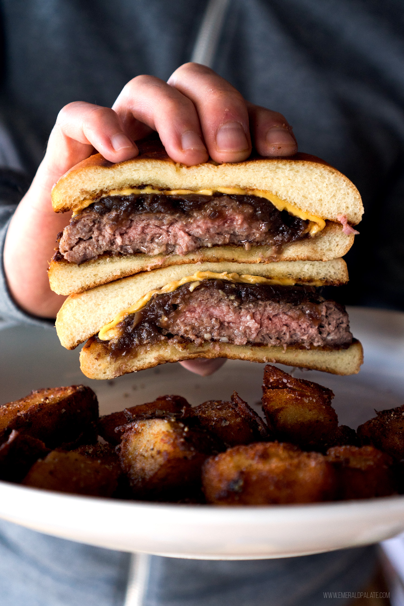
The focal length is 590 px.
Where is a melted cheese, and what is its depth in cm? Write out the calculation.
Pixel: (227, 190)
Edges: (82, 201), (324, 221)
Apparent size = √((324 − 82)² + (221 − 201)²) = 243 px
Real size ≈ 8.4 cm
Depth = focal length × real size ÷ apparent size = 590 × 8.4 ÷ 243 = 20.4 cm
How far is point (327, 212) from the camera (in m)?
0.210
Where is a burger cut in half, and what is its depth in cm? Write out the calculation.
Pixel: (196, 214)
Edges: (61, 234), (361, 202)
Apparent size = √((361 − 61)² + (234 − 202)²) = 302 px
Real size ≈ 10.4 cm
Depth = focal length × real size ÷ apparent size = 590 × 10.4 ÷ 302 = 20.3 cm
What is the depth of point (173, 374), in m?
0.261
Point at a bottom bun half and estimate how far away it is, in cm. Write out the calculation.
Pixel: (232, 352)
Edges: (80, 359), (361, 357)
Apparent size = √((361 − 80)² + (359 − 357)²) = 281 px
Real size ≈ 10.1 cm
Depth = focal length × real size ÷ apparent size = 590 × 10.1 ÷ 281 = 21.2 cm
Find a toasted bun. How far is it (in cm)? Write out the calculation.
Pixel: (248, 174)
Edges: (59, 178), (357, 191)
Apparent size = √((357 − 59)² + (191 − 178)²) = 298 px
Real size ≈ 10.2 cm
Depth = focal length × real size ÷ apparent size = 590 × 10.2 ÷ 298 = 20.2 cm
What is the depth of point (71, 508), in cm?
12.8
